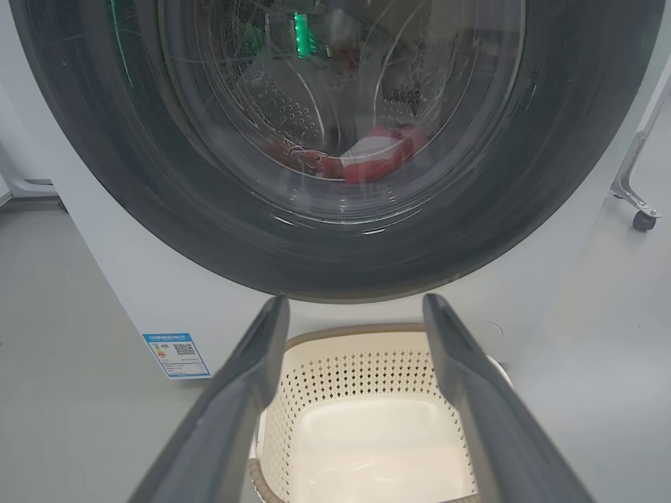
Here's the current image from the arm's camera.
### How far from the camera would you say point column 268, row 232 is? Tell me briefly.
Around 36.0 centimeters.

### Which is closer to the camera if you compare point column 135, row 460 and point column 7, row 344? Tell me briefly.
point column 135, row 460

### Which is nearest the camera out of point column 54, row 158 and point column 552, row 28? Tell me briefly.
Point column 552, row 28 sits closer.

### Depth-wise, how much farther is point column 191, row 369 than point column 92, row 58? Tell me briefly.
It's 25.9 centimeters deeper.

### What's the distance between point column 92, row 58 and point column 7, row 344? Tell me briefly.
Looks like 46.5 centimeters.

